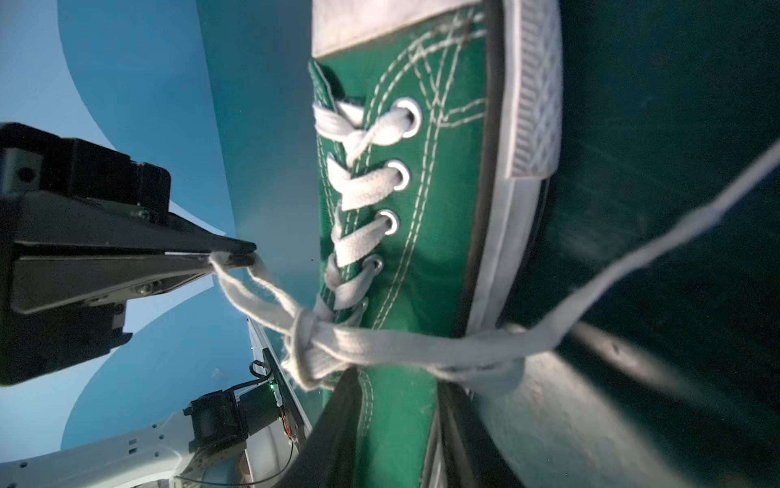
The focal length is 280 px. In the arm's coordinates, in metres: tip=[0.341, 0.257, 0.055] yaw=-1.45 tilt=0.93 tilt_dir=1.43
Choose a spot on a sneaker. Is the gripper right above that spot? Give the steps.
Sneaker: pixel (437, 77)
Spot straight below the gripper: (413, 363)
Gap right in the image ≈ 0.012 m
Gap up in the image ≈ 0.087 m
Image right, in the arm's axes = (cos(yaw), sin(yaw)) = (cos(-1.45), sin(-1.45)) = (0.121, -0.993)
Image up, in the arm's axes = (-sin(yaw), cos(yaw)) = (0.993, 0.121)
Move = gap right × image right + gap up × image up = 0.012 × (0.121, -0.993) + 0.087 × (0.993, 0.121) = (0.088, -0.001) m
Target = tip + move = (0.341, 0.257) + (0.088, -0.001) = (0.429, 0.256) m
Distance to move = √(0.088² + (-0.001)²) = 0.088 m
Lined up (within 0.02 m)? 0.088 ≥ 0.02, so no
